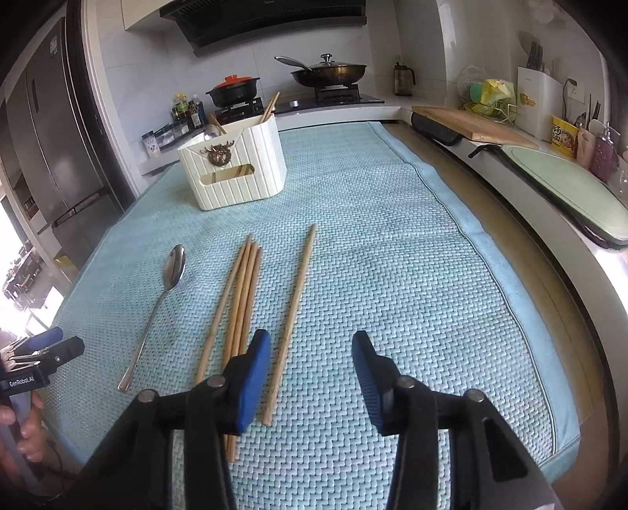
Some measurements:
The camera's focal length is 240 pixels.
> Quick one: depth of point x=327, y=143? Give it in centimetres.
Point x=327, y=143 sits about 56.3cm away.
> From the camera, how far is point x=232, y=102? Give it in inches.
Roughly 32.1in.
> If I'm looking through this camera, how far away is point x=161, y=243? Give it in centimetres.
Estimated at 35.8cm.
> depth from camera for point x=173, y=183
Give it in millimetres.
Depth: 576mm.
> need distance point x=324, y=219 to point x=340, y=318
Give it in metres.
Around 0.154m.
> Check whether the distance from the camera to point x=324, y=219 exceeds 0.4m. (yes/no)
no
